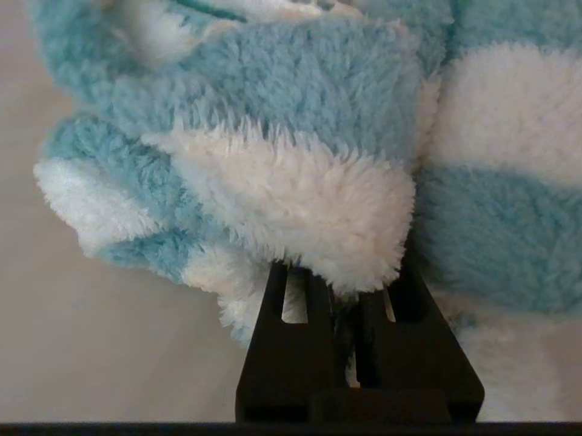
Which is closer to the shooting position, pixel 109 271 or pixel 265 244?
pixel 265 244

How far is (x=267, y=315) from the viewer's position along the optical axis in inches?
3.33

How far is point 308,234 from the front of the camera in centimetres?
9.3

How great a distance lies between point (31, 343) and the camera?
12.3 cm

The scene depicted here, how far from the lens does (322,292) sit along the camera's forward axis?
93mm

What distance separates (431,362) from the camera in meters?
0.072

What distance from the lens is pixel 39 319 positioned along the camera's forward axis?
0.126 m

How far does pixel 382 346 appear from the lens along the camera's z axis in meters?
0.076

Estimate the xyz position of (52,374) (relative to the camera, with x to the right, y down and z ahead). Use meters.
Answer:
(-0.072, 0.048, 0.120)

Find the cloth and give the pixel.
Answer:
(304, 157)

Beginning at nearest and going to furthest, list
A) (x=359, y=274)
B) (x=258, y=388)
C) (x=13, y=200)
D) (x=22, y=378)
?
(x=258, y=388)
(x=359, y=274)
(x=22, y=378)
(x=13, y=200)

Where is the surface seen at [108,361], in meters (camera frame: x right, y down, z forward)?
(-0.058, 0.045, 0.125)

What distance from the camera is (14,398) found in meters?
0.115

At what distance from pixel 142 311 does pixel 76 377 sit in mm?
26

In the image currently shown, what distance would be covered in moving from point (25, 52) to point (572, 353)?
0.273m

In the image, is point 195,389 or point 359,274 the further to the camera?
point 195,389

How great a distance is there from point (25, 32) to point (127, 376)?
0.531 ft

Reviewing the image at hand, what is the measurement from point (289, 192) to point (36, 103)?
0.134 metres
